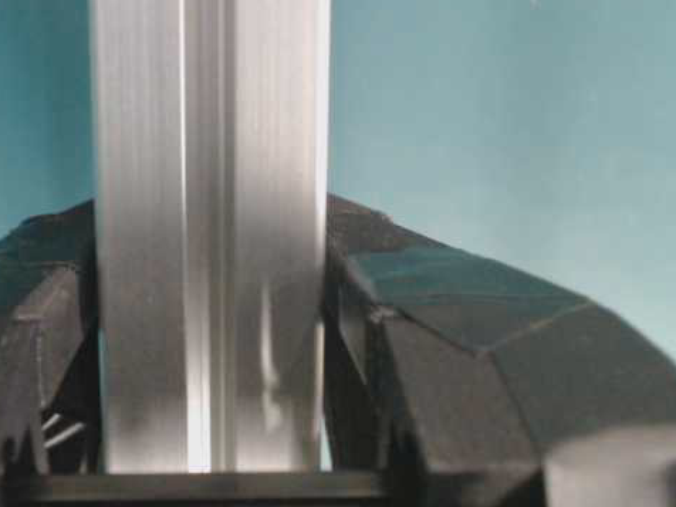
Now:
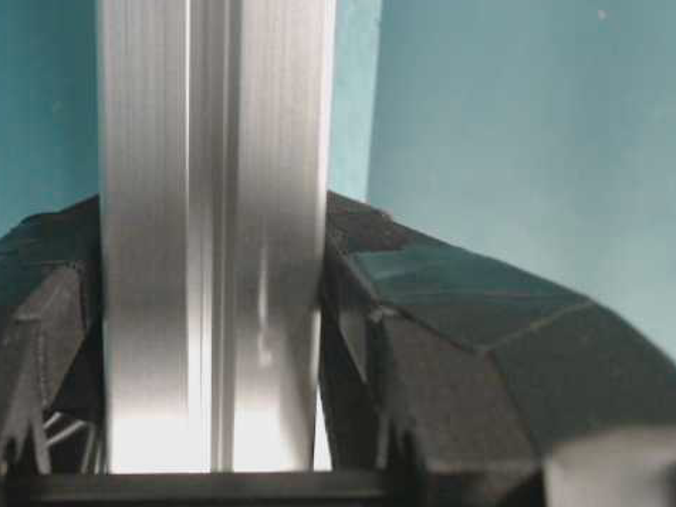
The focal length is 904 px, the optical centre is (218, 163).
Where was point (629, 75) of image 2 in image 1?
[561, 64]
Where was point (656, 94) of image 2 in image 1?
[588, 82]
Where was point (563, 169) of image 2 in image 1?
[501, 159]
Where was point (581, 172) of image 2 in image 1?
[519, 161]
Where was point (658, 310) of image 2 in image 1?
[603, 300]
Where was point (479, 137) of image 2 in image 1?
[417, 127]
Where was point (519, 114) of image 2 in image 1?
[455, 104]
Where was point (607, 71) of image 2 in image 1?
[538, 60]
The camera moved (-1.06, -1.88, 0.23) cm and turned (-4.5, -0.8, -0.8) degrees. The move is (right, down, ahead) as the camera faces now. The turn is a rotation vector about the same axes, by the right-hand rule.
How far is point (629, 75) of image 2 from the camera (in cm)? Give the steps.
Match in image 1: (561, 64)
Lens distortion: small
Without the rotation = (561, 64) rotated by (4.5, 0.8, 0.8) degrees = (581, -4)
Disparity in y = -4 - 75 = -79 px
Pixels from centre = -4 - 163 = -167 px
Depth = (focal length * move down - pixels from centre * move ahead) / disparity = (904 * (-1.88) - (-167) * 0.23) / (-79) = (-1699.52 - (-38.41)) / (-79) = -1661.11 / (-79) = 21.0 cm
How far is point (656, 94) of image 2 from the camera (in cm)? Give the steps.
Match in image 1: (588, 82)
Lens distortion: small
Without the rotation = (588, 82) rotated by (4.5, 0.8, 0.8) degrees = (608, 14)
Disparity in y = 14 - 94 = -80 px
Pixels from centre = 14 - 163 = -149 px
Depth = (focal length * move down - pixels from centre * move ahead) / disparity = (904 * (-1.88) - (-149) * 0.23) / (-80) = (-1699.52 - (-34.27)) / (-80) = -1665.25 / (-80) = 20.8 cm
